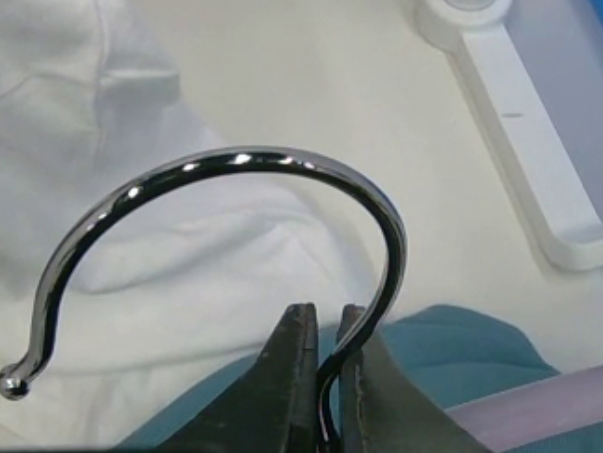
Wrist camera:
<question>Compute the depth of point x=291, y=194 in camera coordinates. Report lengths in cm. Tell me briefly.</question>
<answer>Roughly 38.6 cm from the viewpoint.</answer>
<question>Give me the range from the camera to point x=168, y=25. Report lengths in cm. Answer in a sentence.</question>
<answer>I'd estimate 45.7 cm.</answer>
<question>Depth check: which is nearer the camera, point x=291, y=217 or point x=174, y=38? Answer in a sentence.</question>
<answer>Point x=291, y=217 is closer.</answer>
